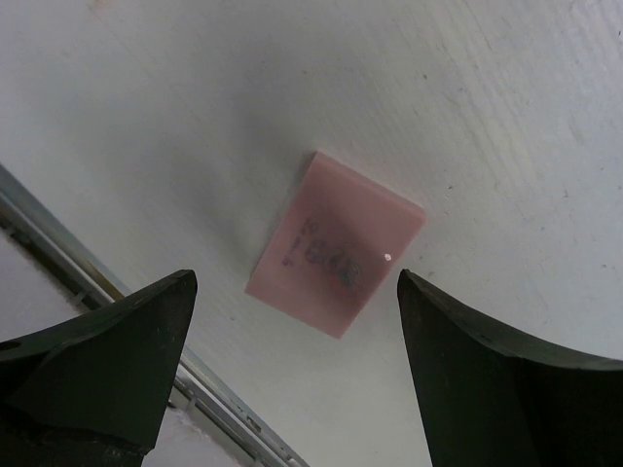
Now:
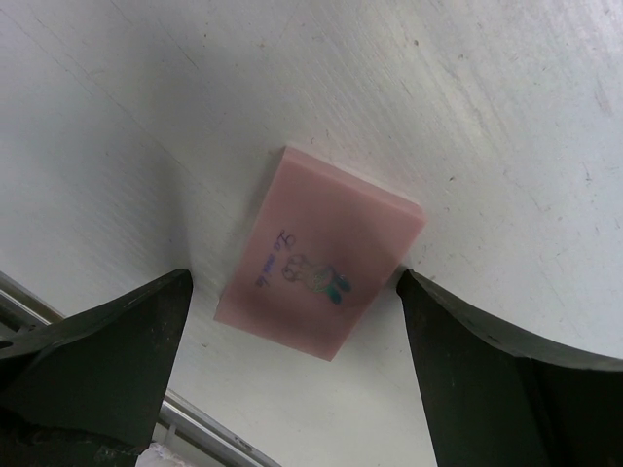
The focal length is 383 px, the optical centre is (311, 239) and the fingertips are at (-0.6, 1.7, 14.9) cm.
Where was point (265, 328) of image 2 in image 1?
[286, 303]
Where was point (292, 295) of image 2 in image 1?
[311, 275]
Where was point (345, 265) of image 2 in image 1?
[357, 253]
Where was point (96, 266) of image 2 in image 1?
[153, 241]
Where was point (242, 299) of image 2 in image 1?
[269, 275]
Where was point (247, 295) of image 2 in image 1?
[274, 272]
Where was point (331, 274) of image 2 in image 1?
[345, 260]
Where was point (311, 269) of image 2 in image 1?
[328, 253]
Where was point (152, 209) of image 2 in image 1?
[205, 196]
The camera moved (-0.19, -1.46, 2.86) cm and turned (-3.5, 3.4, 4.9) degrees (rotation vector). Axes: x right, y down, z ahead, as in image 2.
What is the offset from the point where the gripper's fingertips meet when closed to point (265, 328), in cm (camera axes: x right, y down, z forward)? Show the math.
Same point in image 1: (286, 303)
Lens distortion: small
With the camera's turn undone = (286, 303) rotated by (3.5, -3.4, -4.9) degrees = (268, 282)
Shift in y = 282 - 328 = -46 px
Pixels from centre = 282 - 239 = 43 px
Depth = (focal length * move down - pixels from centre * move ahead) / shift = (383 * (-1.46) - 43 * 2.86) / (-46) = (-559.18 - 122.98) / (-46) = -682.16 / (-46) = 14.8 cm
Right of the camera = (x - centre x) * depth / focal length = (265 - 311) * 14.8 / 383 = -1.8 cm
Down from the camera = (y - centre y) * depth / focal length = (328 - 239) * 14.8 / 383 = 3.4 cm
Offset = (right, down, depth) - fingertips = (-1.8, 3.4, 14.8) - (-0.6, 1.7, 14.9) = (-1.2, 1.7, -0.1) cm
Would the fingertips close on that exact spot? maybe
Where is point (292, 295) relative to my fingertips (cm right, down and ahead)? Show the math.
Same point in image 1: (311, 275)
Lens distortion: small
With the camera's turn undone = (311, 275) rotated by (3.5, -3.4, -4.9) degrees = (290, 252)
Shift in y = 252 - 295 = -43 px
Pixels from centre = 252 - 239 = 13 px
Depth = (focal length * move down - pixels from centre * move ahead) / shift = (383 * (-1.46) - 13 * 2.86) / (-43) = (-559.18 - 37.18) / (-43) = -596.36 / (-43) = 13.9 cm
Right of the camera = (x - centre x) * depth / focal length = (292 - 311) * 13.9 / 383 = -0.7 cm
Down from the camera = (y - centre y) * depth / focal length = (295 - 239) * 13.9 / 383 = 2.0 cm
Offset = (right, down, depth) - fingertips = (-0.7, 2.0, 13.9) - (-0.6, 1.7, 14.9) = (-0.1, 0.3, -1.0) cm
Would the fingertips close on that exact spot? yes
